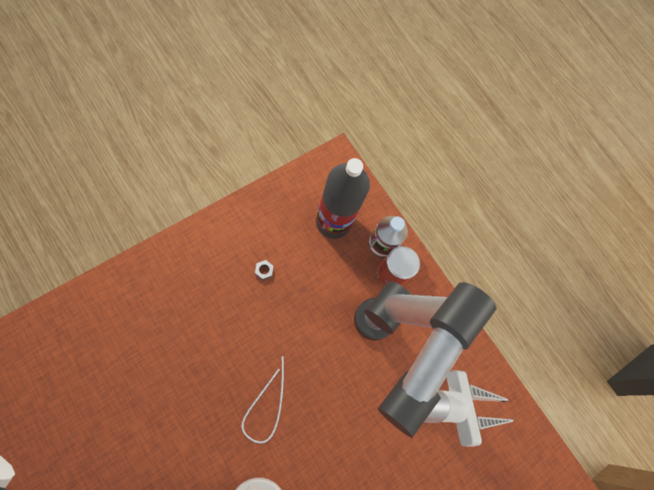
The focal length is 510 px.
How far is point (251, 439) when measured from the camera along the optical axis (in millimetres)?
1085

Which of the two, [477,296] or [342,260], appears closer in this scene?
[477,296]

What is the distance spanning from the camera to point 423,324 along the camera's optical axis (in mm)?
890

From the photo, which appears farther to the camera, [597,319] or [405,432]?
[597,319]

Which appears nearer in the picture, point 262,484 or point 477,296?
point 477,296

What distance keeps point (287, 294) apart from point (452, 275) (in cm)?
111.8

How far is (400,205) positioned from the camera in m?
2.19

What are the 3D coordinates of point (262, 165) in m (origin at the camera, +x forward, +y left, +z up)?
(2.171, 0.271, 0.336)

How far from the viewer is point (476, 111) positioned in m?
2.38

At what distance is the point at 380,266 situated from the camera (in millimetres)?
1197

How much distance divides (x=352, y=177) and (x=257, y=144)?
4.283ft

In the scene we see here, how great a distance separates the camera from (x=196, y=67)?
89.44 inches

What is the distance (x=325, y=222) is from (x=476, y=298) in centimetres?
45.9

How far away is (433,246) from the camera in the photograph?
7.068 feet

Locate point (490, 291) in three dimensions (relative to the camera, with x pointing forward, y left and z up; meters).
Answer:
(2.124, -0.677, -0.194)

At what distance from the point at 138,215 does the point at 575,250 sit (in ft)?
6.04

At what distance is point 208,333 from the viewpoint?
114.2 cm
